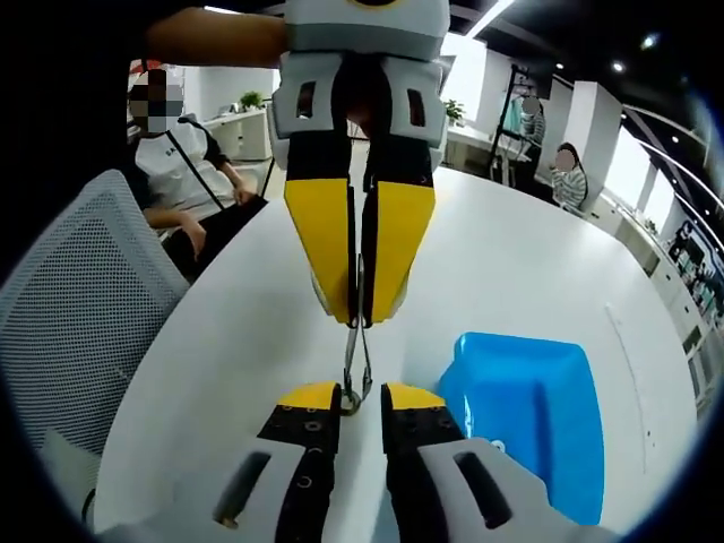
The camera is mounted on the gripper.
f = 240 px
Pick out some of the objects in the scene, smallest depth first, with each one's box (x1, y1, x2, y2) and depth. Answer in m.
- green potted plant: [445, 100, 464, 124]; 2.238 m
- green potted plant: [240, 92, 264, 112]; 2.455 m
- white cabinet: [209, 120, 241, 160]; 2.485 m
- white cabinet: [238, 110, 272, 161]; 2.588 m

